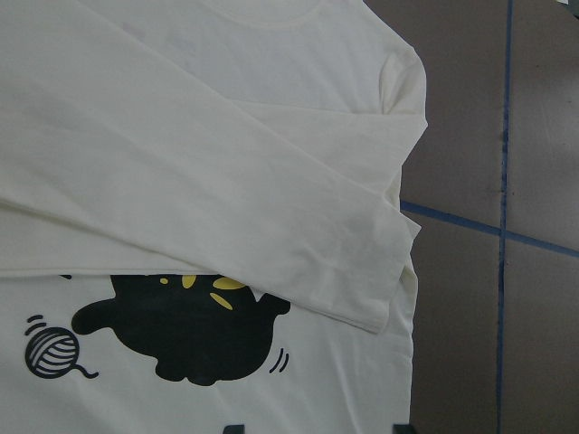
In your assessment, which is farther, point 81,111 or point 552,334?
point 552,334

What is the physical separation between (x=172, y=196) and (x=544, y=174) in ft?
1.775

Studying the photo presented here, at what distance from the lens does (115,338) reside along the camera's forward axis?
0.941ft

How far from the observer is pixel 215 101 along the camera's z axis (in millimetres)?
341

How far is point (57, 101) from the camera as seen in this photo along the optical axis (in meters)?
0.279

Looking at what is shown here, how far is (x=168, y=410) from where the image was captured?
11.87 inches

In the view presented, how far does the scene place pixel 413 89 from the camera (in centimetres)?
44.8

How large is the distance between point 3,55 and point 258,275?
9.09 inches

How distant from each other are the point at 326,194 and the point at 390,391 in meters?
0.204

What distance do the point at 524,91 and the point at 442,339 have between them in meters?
0.379

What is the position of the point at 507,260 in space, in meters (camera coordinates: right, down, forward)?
(0.280, 0.053, 0.540)

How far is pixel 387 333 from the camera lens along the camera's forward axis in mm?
416

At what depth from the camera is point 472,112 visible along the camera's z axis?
52.7cm

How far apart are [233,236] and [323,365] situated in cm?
14.3

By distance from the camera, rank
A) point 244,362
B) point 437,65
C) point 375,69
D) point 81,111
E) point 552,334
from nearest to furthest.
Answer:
point 81,111
point 244,362
point 375,69
point 437,65
point 552,334

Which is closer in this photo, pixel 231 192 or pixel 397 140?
pixel 231 192

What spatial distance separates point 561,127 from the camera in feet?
2.113

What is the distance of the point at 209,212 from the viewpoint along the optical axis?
0.329 meters

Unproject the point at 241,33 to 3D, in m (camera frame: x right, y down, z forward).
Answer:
(-0.042, -0.159, 0.359)

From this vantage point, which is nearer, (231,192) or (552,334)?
(231,192)

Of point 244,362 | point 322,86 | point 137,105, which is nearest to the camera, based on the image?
point 137,105

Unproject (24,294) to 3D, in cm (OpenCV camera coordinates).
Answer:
(-16.5, 4.7, 26.1)

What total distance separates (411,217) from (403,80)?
0.152 m
